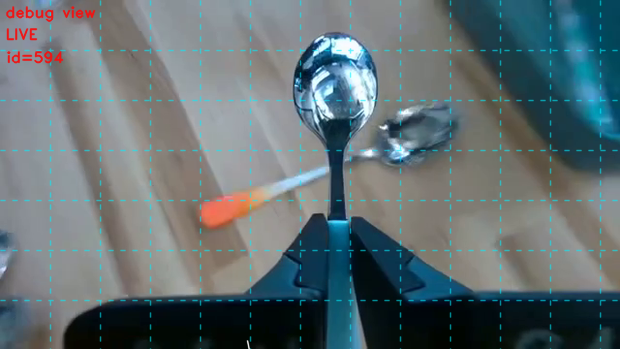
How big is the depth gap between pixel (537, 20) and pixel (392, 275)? Approx. 0.134 meters
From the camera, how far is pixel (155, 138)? Approx. 0.220 meters
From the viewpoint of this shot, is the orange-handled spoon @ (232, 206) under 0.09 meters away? No
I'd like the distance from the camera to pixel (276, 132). Approx. 0.210 meters
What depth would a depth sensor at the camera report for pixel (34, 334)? Approx. 0.203 meters
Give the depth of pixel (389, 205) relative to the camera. Approx. 0.193 meters
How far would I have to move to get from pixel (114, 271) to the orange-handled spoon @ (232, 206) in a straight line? Approx. 0.090 meters
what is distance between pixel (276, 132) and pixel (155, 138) Approx. 0.087 meters
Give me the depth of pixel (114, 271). Approx. 0.205 meters
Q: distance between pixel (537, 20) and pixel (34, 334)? Approx. 0.382 meters
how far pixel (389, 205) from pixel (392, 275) Approx. 0.131 meters
